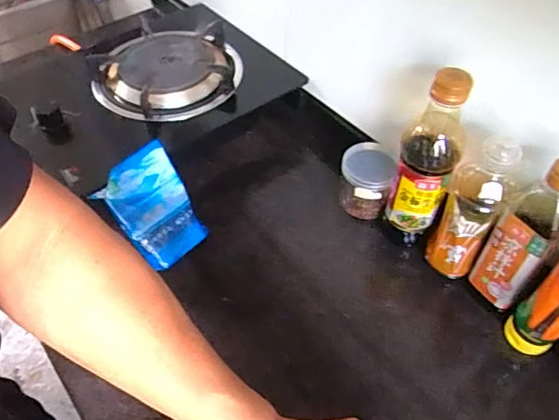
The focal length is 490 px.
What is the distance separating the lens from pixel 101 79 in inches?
31.19

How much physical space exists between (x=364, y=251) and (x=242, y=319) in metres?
0.208

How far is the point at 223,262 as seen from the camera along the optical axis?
67.9 centimetres

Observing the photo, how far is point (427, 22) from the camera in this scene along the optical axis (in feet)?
2.090

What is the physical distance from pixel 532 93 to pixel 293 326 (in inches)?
15.86

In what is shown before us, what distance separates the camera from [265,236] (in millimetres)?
718

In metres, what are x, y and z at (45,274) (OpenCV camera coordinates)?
(-0.159, 0.044, 0.330)

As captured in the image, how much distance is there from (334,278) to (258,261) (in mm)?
109

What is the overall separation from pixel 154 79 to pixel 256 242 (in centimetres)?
31.0

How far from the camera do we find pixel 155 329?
0.345m

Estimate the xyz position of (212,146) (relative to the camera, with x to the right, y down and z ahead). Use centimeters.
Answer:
(-11.5, -10.8, 83.0)

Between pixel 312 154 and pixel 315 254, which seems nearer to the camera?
pixel 315 254

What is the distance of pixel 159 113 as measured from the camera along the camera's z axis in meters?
0.741

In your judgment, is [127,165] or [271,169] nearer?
[127,165]

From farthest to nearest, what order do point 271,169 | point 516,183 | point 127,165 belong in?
1. point 271,169
2. point 127,165
3. point 516,183

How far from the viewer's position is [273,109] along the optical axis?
2.758ft

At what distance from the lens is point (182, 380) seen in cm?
34.8

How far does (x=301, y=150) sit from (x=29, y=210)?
0.554 metres

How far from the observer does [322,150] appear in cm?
80.1

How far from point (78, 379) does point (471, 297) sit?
50.7 cm

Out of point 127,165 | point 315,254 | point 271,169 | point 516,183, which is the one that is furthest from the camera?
point 271,169

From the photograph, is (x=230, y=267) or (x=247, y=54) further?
(x=247, y=54)

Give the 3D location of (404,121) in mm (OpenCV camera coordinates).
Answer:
(168, -118, 652)
